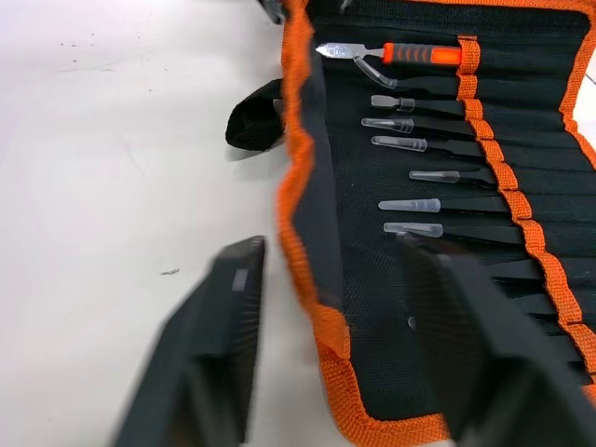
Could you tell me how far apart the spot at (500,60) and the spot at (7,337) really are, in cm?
23.1 centimeters
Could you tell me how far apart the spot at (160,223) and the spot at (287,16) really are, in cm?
9.1 centimeters
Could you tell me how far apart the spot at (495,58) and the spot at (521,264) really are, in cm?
10.8 centimeters
